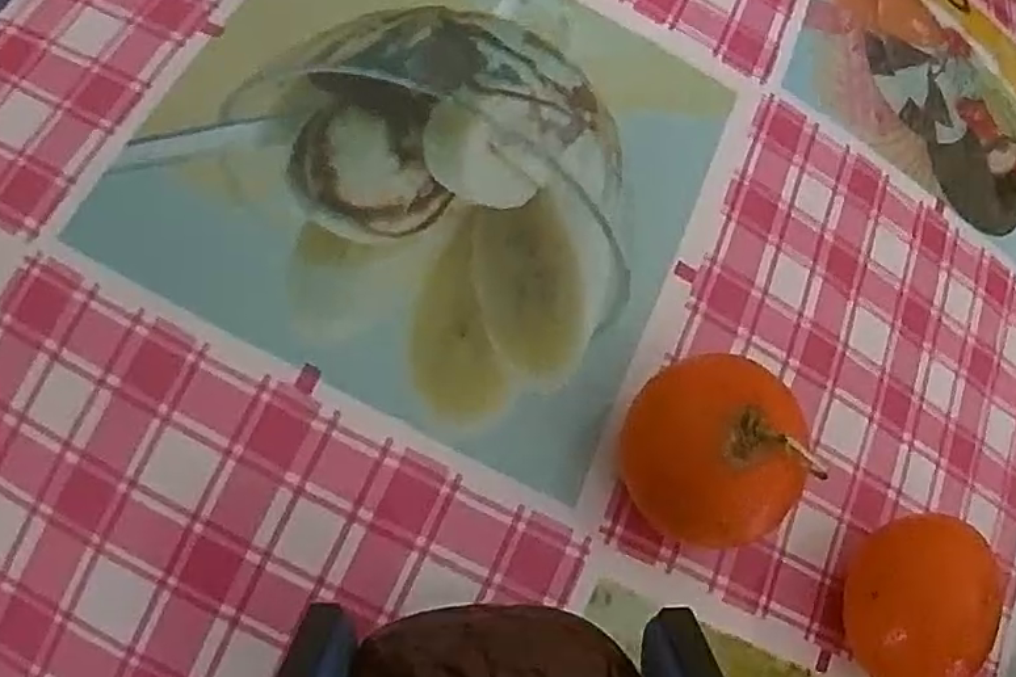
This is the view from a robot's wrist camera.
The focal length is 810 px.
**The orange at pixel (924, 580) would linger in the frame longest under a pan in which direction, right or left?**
Right

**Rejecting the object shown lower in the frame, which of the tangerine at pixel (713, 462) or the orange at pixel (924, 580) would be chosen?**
The tangerine

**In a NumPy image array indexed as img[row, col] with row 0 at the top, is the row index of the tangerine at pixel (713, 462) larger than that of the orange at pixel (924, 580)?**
No

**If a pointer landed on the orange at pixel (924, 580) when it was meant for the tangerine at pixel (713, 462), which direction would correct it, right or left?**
Left

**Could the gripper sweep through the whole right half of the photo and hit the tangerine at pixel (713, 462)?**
Yes

